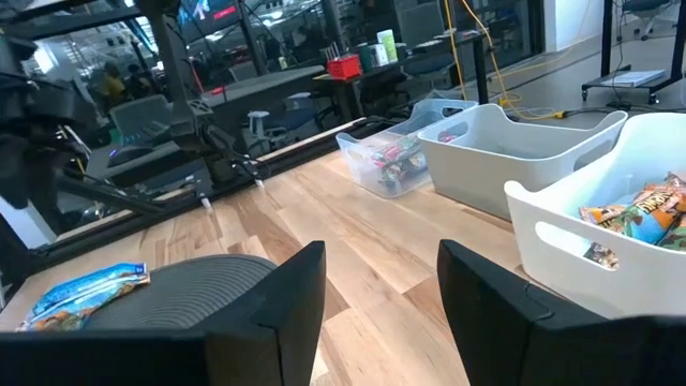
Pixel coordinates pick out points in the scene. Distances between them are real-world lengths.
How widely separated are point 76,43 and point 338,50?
7.666 feet

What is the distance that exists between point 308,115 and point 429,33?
1.355 metres

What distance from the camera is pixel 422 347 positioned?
0.261 meters

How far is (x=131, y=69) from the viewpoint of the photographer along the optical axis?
3.178 metres

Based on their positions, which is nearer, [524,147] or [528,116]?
[524,147]

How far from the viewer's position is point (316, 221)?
490 millimetres

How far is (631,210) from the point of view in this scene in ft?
0.899

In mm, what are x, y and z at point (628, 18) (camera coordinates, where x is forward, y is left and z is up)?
(3410, -2749, 1731)

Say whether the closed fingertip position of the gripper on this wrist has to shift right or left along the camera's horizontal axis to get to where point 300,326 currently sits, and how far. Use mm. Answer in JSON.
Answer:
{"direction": "left", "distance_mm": 21}

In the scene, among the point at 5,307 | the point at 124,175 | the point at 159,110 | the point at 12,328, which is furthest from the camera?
the point at 159,110

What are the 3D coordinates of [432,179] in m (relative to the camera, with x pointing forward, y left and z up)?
(0.467, -0.110, 0.019)

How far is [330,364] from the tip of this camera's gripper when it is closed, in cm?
19.8

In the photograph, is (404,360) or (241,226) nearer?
(404,360)

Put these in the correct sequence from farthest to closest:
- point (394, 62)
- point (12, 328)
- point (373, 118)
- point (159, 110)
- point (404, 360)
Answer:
point (159, 110) → point (394, 62) → point (373, 118) → point (12, 328) → point (404, 360)

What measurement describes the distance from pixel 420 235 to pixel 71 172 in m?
0.582

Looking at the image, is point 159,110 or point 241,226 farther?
point 159,110

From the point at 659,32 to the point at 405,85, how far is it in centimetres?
240.5

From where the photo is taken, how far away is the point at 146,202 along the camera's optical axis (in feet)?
2.112

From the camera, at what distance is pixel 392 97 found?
12.229ft

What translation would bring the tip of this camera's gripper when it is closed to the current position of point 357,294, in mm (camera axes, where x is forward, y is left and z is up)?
(225, 3, -78)

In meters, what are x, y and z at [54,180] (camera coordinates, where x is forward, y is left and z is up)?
(0.429, 0.369, 0.017)

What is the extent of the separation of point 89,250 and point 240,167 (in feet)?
0.990

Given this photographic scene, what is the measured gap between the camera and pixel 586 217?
0.294 m

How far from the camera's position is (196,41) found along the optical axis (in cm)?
129.0

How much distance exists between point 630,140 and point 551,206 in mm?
113

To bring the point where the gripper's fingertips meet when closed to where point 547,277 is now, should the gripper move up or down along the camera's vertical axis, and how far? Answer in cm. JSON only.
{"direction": "down", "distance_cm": 4.7}

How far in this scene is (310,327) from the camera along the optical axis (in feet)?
0.270
